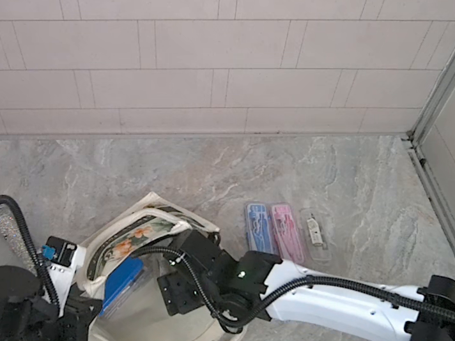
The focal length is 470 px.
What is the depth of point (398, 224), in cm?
104.1
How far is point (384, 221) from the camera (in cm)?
104.9
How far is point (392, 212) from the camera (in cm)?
106.1
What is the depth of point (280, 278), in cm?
57.0
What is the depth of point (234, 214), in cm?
105.9
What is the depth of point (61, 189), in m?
1.10
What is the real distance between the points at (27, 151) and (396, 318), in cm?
94.0
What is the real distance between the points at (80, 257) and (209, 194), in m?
0.54
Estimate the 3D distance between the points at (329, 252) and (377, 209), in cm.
18.0
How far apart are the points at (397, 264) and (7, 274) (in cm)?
80.0
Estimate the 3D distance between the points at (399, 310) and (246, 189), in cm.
64.1
